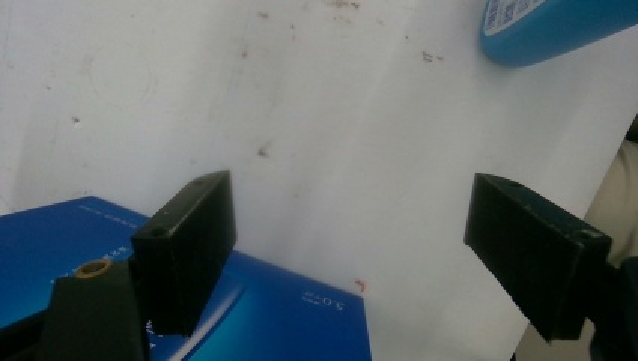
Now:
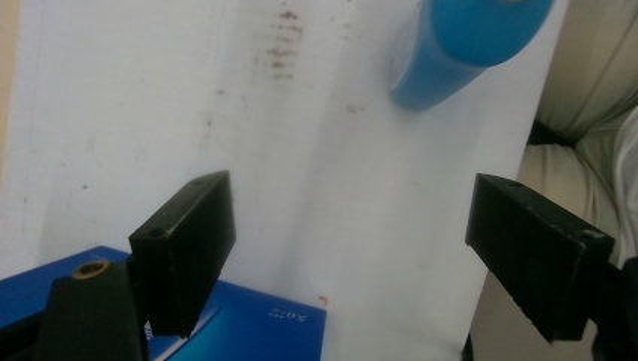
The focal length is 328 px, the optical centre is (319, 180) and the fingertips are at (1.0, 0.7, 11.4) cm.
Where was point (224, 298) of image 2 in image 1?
[248, 275]
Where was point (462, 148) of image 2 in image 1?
[555, 121]
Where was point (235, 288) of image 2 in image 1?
[258, 262]
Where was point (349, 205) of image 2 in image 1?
[407, 176]
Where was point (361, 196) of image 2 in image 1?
[424, 167]
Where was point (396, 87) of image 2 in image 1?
[491, 35]
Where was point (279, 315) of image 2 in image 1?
[313, 300]
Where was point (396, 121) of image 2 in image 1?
[481, 79]
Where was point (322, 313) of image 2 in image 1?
[360, 301]
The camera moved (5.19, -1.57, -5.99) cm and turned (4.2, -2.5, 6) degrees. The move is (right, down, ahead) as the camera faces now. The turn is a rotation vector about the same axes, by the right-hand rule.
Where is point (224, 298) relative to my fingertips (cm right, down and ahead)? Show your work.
Match in image 1: (248, 275)
Lens distortion: small
Without the rotation = (248, 275) rotated by (-4.2, 2.5, -6) degrees = (273, 307)
Parallax in x = 273 − 224 = 49 px
Pixels from centre = 273 − 319 = -46 px
Depth = (focal length × move right − pixels from centre × move ahead) / parallax = (328 × 5.19 − (-46) × (-5.99)) / 49 = (1702.32 − 275.54) / 49 = 1426.78 / 49 = 29.1 cm
Right of the camera = (x − centre x) × depth / focal length = (224 − 319) × 29.1 / 328 = -8.4 cm
Down from the camera = (y − centre y) × depth / focal length = (298 − 180) × 29.1 / 328 = 10.5 cm
Offset = (right, down, depth) − fingertips = (-8.4, 10.5, 29.1) − (1.0, 0.7, 11.4) = (-9.4, 9.8, 17.7) cm
Between the fingers? no
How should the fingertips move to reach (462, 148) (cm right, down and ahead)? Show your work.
Match in image 1: (555, 121)
Lens distortion: small
Without the rotation = (555, 121) rotated by (-4.2, 2.5, -6) degrees = (568, 119)
Parallax in x = 568 − 462 = 106 px
Pixels from centre = 568 − 319 = 249 px
Depth = (focal length × move right − pixels from centre × move ahead) / parallax = (328 × 5.19 − 249 × (-5.99)) / 106 = (1702.32 − (-1491.51)) / 106 = 3193.83 / 106 = 30.1 cm
Right of the camera = (x − centre x) × depth / focal length = (462 − 319) × 30.1 / 328 = 13.1 cm
Down from the camera = (y − centre y) × depth / focal length = (148 − 180) × 30.1 / 328 = -2.9 cm
Offset = (right, down, depth) − fingertips = (13.1, -2.9, 30.1) − (1.0, 0.7, 11.4) = (12.1, -3.6, 18.7) cm
Between the fingers? no
